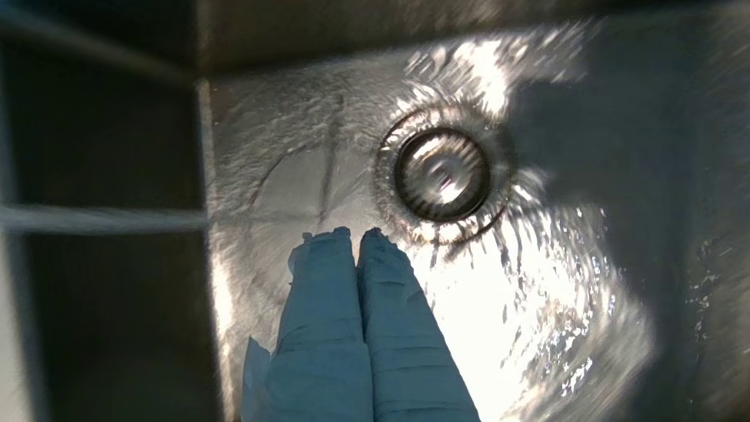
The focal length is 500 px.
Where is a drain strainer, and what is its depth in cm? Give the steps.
Pixel: (444, 171)
Opposite edges: (443, 105), (443, 242)
Size in pixels = 242 - 105 = 137 px
Actual size ≈ 11.8 cm
Depth = focal length · actual size / size in pixels = 500 · 11.8 / 137 = 43.1 cm
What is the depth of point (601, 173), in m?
0.389
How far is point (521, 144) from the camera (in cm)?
40.8
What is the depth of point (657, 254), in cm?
38.2
